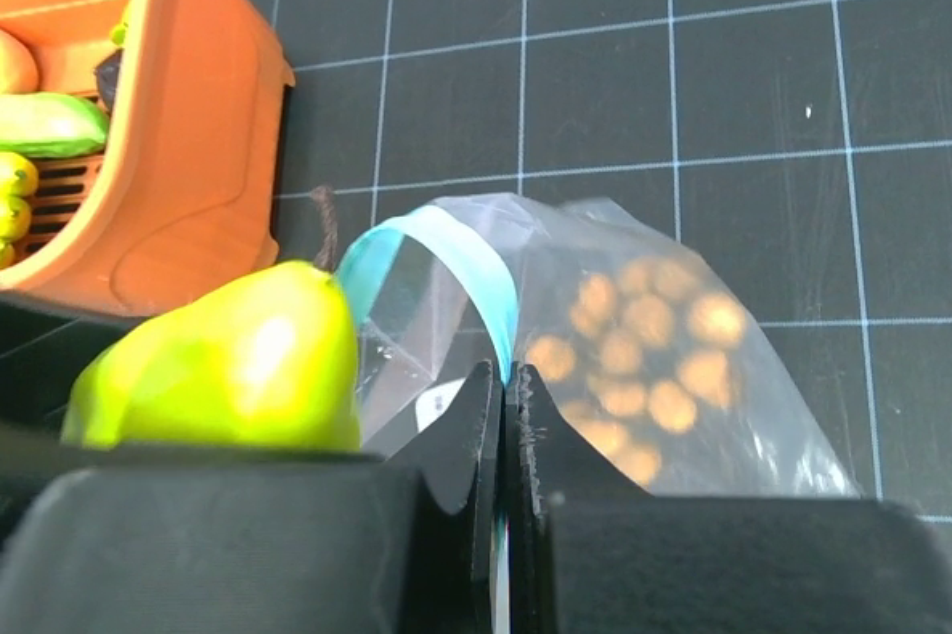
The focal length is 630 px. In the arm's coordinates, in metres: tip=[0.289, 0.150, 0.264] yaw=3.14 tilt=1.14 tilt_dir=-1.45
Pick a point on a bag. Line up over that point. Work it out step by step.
Bag: at (662, 369)
Spot straight below the gripper: (618, 434)
Offset right in the picture ~ 0.028 m
Offset up in the picture ~ 0.037 m
Picture right, in the arm's axes = (cos(yaw), sin(yaw)) = (cos(3.14), sin(3.14)) = (-1.000, 0.002)
Picture up, in the arm's axes = (-sin(yaw), cos(yaw)) = (-0.002, -1.000)
Move = offset right * picture right + offset up * picture up = 0.028 * (-1.000, 0.002) + 0.037 * (-0.002, -1.000) = (-0.028, -0.037) m
Target = tip + move = (0.289, 0.150) + (-0.028, -0.037) = (0.261, 0.113) m
Length of the move = sqrt((-0.028)**2 + (-0.037)**2) = 0.046 m
Lined up to begin with (within 0.02 m)? 0.046 >= 0.02, so no
